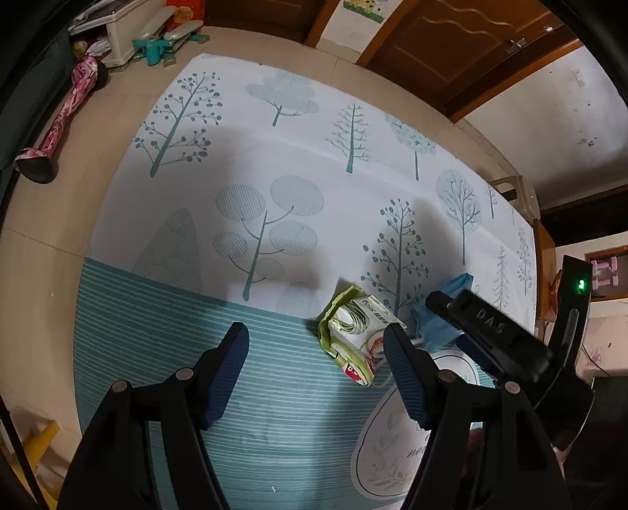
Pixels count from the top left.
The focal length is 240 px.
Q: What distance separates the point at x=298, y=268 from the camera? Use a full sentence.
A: Relative to the camera, the point at x=298, y=268 sits at a depth of 17.5 cm.
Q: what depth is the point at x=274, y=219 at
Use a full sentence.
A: The point at x=274, y=219 appears at a camera distance of 17.3 cm.
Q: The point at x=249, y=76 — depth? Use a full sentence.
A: In camera coordinates, the point at x=249, y=76 has a depth of 18.0 cm.
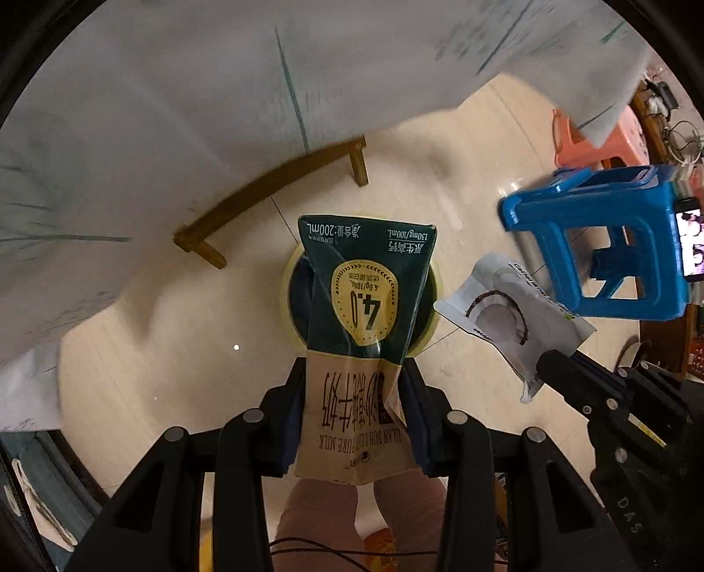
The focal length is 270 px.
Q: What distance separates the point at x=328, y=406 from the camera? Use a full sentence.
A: Relative to the camera, the point at x=328, y=406 sits at a depth of 9.1 cm.
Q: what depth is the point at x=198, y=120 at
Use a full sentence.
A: The point at x=198, y=120 appears at a camera distance of 7.0 cm.
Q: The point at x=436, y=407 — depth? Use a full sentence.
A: In camera coordinates, the point at x=436, y=407 has a depth of 8.0 cm.
